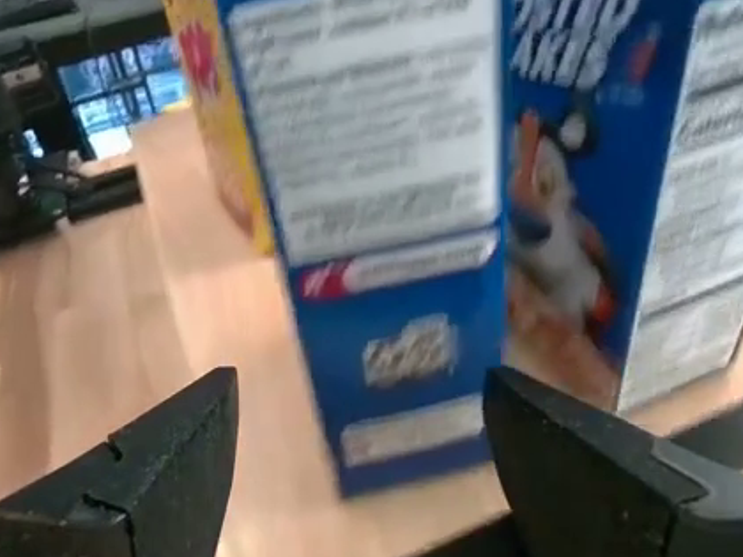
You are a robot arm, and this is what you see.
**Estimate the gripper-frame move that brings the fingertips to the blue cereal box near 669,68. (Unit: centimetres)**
The gripper should go 5.0 centimetres right, 5.7 centimetres up and 0.8 centimetres forward.

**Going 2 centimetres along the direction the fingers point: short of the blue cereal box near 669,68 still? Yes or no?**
No.

